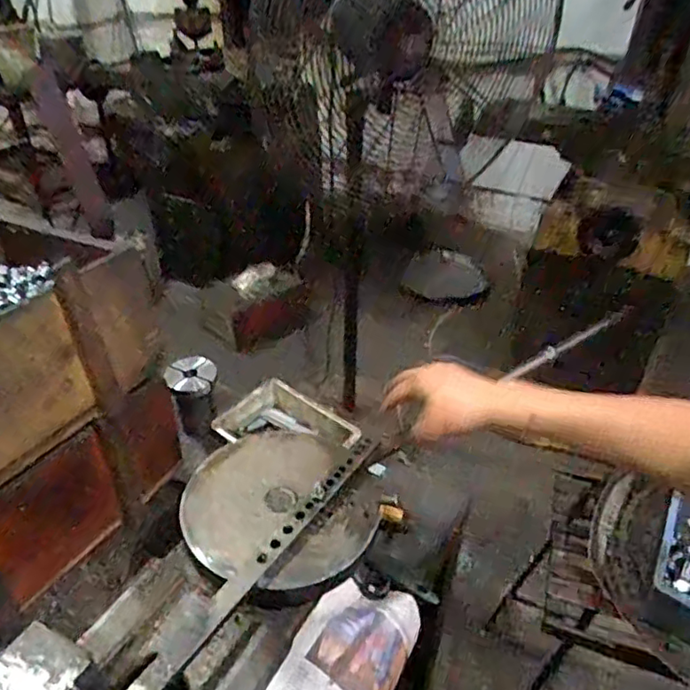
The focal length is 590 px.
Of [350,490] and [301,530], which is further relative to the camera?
[350,490]

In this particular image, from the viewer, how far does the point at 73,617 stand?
2.110ft

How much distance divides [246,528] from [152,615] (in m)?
0.106

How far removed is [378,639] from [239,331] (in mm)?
1898

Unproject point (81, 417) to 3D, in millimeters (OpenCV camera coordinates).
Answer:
(-267, 73, 593)

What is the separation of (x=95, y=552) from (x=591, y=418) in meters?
0.563

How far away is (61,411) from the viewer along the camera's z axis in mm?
572

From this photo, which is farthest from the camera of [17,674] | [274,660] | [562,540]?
[562,540]

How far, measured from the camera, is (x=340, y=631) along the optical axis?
0.573m

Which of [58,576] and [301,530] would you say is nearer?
[301,530]

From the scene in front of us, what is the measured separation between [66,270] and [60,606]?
372 millimetres

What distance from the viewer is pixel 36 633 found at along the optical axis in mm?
461

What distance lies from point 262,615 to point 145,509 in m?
0.279

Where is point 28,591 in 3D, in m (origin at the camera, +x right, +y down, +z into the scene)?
(-0.339, 0.264, 0.628)

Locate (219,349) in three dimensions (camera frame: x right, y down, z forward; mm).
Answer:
(-528, 21, 2463)

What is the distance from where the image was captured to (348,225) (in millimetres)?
1633

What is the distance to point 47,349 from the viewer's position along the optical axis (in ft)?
1.778

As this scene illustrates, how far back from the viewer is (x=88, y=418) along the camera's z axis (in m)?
0.602

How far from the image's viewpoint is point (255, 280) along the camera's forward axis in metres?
2.218

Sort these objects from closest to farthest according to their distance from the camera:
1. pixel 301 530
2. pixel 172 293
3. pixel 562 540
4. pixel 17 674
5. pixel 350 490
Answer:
pixel 17 674, pixel 301 530, pixel 350 490, pixel 562 540, pixel 172 293

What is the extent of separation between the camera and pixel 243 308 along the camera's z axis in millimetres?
2313

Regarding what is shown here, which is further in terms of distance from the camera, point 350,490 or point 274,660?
point 350,490

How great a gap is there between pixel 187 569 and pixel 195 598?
0.026 meters
